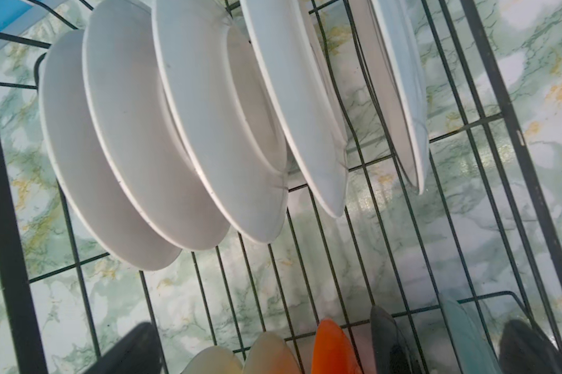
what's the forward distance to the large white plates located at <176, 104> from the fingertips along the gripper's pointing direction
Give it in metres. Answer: 0.086 metres more.
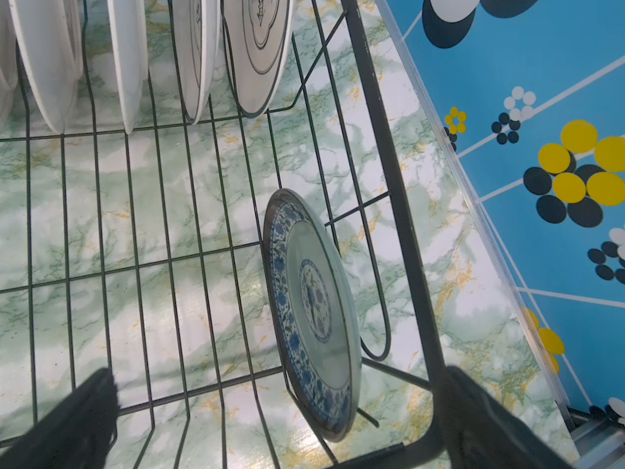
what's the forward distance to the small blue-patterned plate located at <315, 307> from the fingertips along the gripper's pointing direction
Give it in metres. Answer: 0.094 metres more.
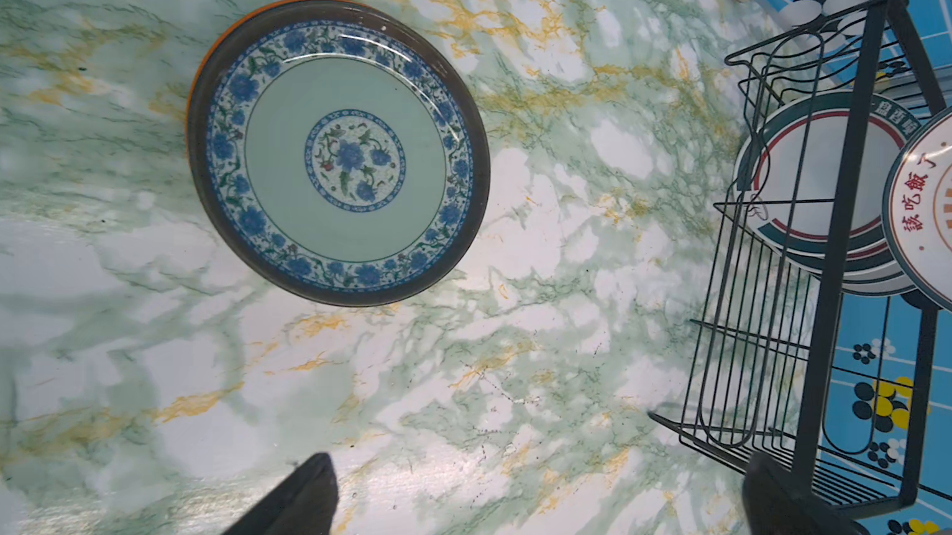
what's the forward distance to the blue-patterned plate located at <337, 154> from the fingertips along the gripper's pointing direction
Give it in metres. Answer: 0.162 metres more.
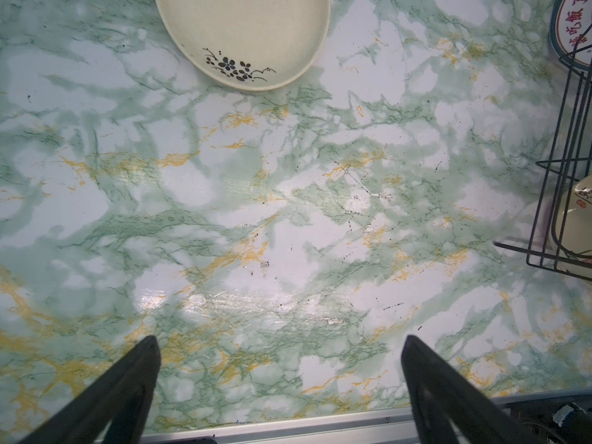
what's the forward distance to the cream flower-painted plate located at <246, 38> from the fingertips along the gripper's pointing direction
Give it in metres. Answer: 0.210 metres more.
